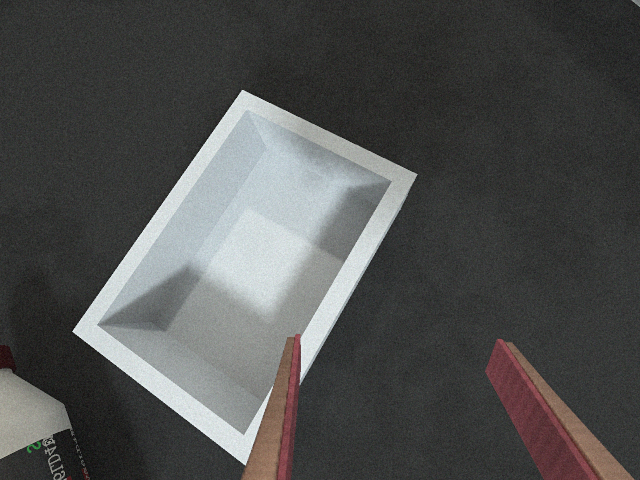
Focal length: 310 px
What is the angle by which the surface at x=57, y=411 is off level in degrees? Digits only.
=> 72
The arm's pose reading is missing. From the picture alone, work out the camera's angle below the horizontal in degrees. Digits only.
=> 76
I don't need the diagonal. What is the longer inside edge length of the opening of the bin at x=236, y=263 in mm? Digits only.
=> 129
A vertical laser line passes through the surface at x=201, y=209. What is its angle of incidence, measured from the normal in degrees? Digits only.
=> 90
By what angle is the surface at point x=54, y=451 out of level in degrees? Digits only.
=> 87
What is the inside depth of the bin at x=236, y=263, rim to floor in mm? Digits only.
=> 41
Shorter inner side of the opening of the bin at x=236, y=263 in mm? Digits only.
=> 86
